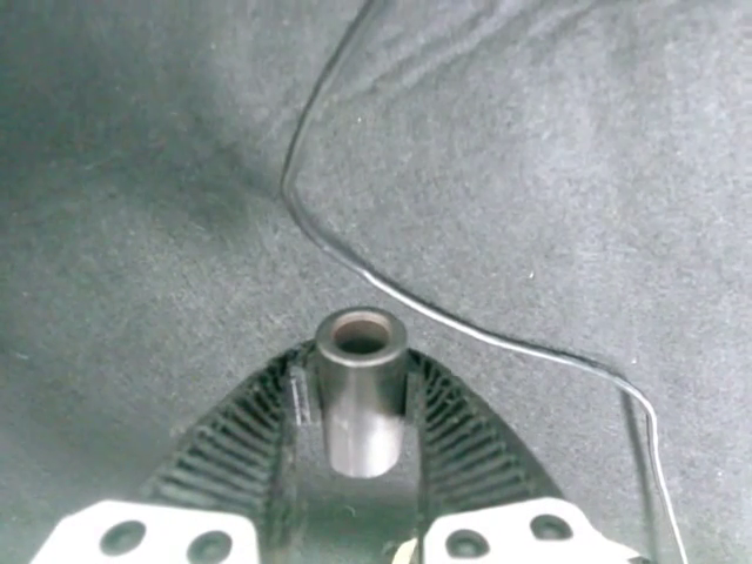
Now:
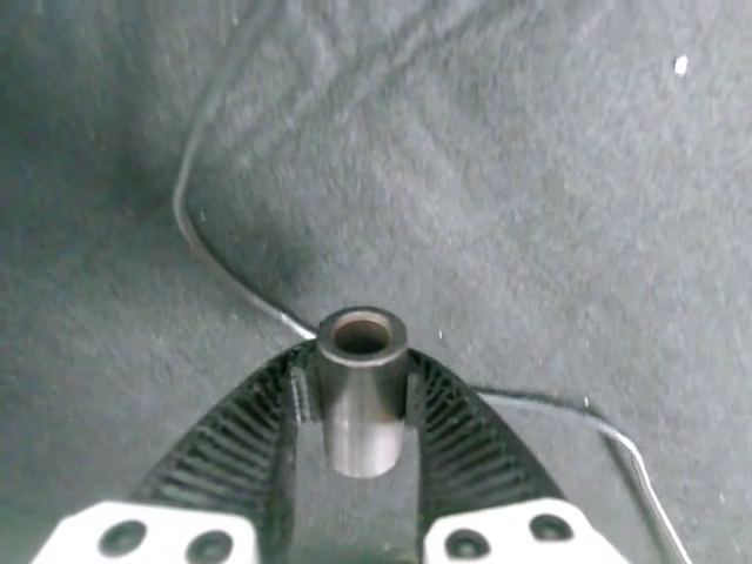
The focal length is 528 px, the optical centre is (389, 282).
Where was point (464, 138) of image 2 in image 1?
[609, 91]
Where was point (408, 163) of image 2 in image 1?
[553, 105]
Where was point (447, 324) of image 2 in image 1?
[539, 266]
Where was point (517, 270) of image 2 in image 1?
[614, 225]
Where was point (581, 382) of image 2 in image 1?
[631, 342]
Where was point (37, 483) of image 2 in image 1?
[88, 371]
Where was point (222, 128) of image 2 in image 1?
[403, 39]
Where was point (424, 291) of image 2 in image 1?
[527, 231]
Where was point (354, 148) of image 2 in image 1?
[511, 81]
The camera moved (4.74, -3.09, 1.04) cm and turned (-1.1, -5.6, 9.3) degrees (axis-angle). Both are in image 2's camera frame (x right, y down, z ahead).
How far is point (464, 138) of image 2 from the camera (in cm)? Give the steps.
Match in image 1: (609, 91)
Lens distortion: small
Corrected for the turn = (609, 91) rotated by (1.1, 5.6, -9.3) degrees = (637, 31)
Disparity in x = 637 - 464 = 173 px
Pixels from centre = 637 - 389 = 248 px
Depth = (focal length * move right - pixels from centre * move ahead) / disparity = (528 * 4.74 - 248 * 1.04) / 173 = (2502.72 - 257.92) / 173 = 2244.8 / 173 = 13.0 cm
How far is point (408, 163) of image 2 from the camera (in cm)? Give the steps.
Match in image 1: (553, 105)
Lens distortion: small
Corrected for the turn = (553, 105) rotated by (1.1, 5.6, -9.3) degrees = (579, 58)
Disparity in x = 579 - 408 = 171 px
Pixels from centre = 579 - 389 = 190 px
Depth = (focal length * move right - pixels from centre * move ahead) / disparity = (528 * 4.74 - 190 * 1.04) / 171 = (2502.72 - 197.6) / 171 = 2305.12 / 171 = 13.5 cm
